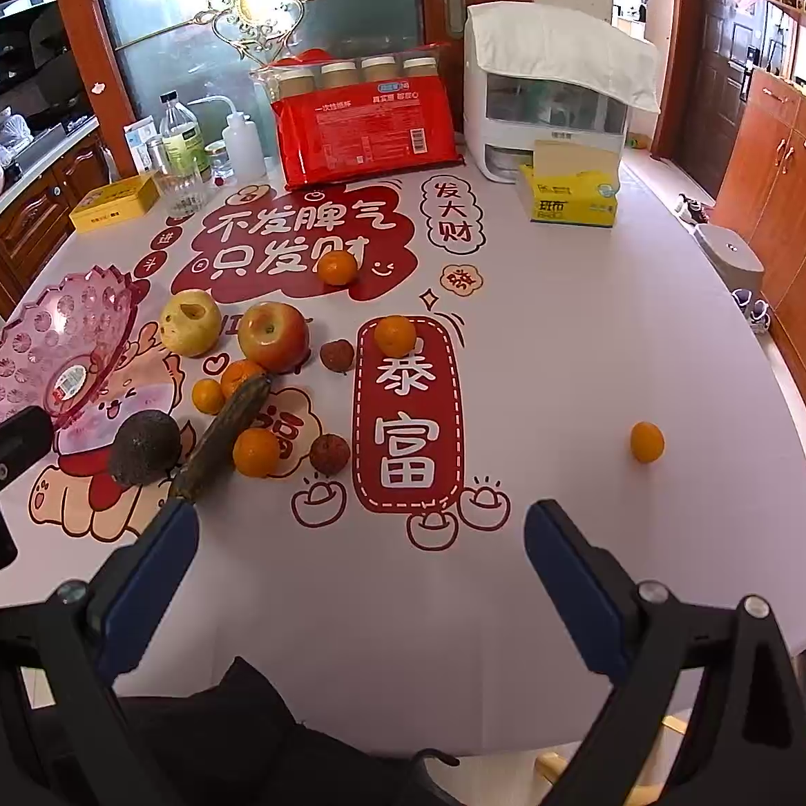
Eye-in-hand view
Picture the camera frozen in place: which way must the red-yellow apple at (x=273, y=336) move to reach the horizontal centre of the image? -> Right
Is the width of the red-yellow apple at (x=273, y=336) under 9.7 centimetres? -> Yes
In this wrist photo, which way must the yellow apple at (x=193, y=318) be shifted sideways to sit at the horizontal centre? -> Right
